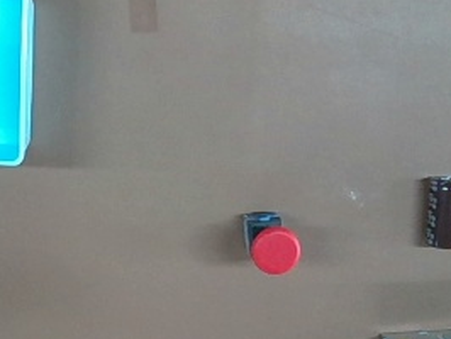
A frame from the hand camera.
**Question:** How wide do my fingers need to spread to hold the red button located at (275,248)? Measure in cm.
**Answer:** Approx. 3.8 centimetres.

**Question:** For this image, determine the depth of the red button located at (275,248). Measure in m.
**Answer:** Approx. 0.514 metres.

